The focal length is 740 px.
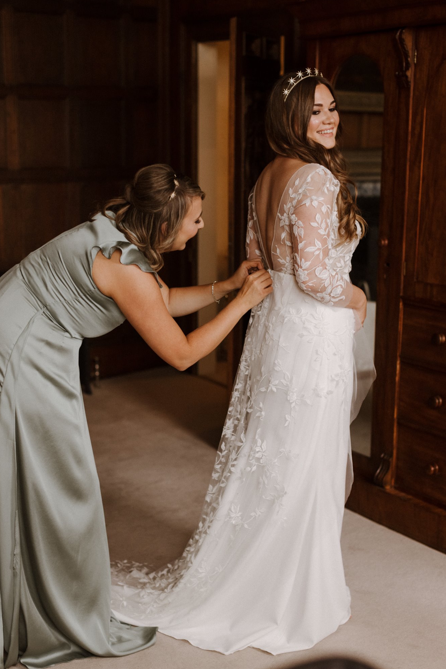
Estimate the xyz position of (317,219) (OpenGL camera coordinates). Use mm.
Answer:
(267, 325, -2104)

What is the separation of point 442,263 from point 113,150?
2951 mm

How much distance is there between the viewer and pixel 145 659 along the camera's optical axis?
2.28 metres

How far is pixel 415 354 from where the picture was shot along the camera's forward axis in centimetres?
295

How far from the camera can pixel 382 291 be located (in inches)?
120

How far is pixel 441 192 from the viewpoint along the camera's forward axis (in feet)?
8.97

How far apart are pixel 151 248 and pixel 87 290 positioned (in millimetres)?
217

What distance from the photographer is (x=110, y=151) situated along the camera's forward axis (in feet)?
16.6

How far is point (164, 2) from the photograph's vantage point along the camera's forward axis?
509 centimetres

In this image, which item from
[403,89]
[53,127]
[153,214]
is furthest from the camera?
[53,127]

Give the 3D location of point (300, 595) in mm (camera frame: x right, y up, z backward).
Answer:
(244, -821, -2333)

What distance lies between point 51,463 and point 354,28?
199 centimetres

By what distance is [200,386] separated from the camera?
515cm

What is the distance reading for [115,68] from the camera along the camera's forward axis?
499 centimetres

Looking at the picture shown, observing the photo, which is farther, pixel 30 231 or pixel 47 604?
pixel 30 231

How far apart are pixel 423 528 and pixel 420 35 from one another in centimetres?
188

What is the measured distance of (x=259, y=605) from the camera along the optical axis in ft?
7.70

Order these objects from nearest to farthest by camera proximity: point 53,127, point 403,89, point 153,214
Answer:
point 153,214 → point 403,89 → point 53,127

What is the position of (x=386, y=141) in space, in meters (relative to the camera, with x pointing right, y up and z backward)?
(0.64, 0.75, -2.90)

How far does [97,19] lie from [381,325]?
3075 mm

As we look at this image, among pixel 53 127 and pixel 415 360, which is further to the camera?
pixel 53 127

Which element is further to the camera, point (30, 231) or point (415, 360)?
point (30, 231)

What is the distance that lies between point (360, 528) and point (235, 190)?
1.76 m
